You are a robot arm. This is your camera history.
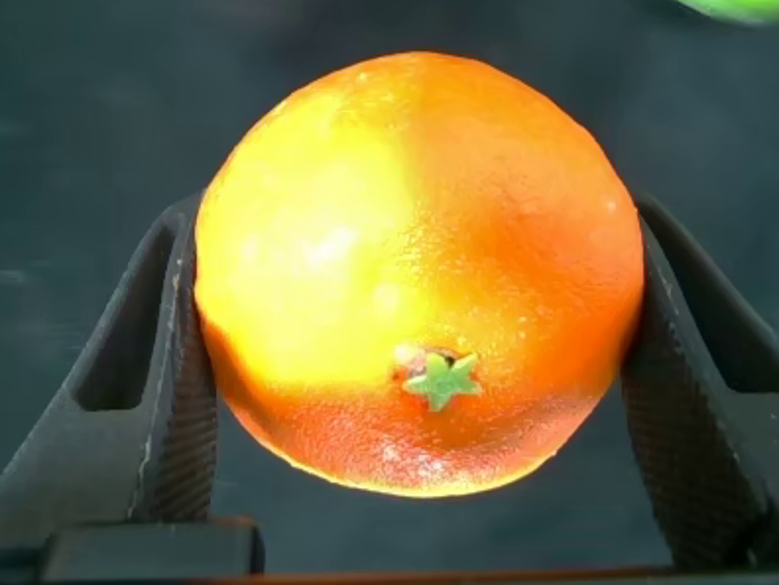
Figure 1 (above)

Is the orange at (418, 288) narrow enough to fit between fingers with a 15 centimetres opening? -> yes
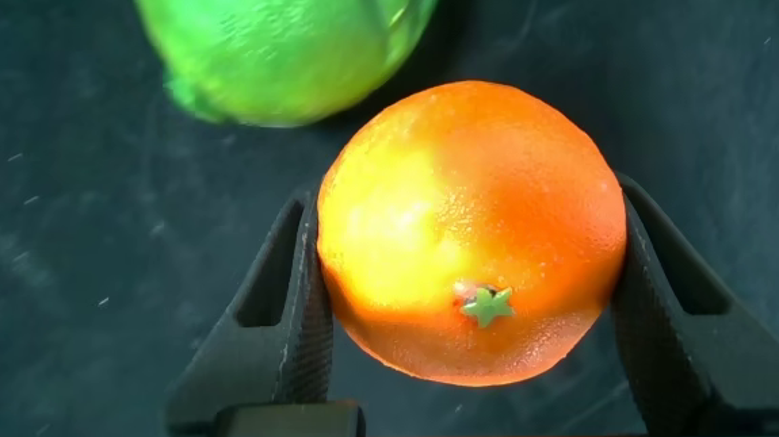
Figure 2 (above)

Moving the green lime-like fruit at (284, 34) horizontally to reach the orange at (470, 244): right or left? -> right
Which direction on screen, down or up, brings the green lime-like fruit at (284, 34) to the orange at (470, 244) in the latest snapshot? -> down
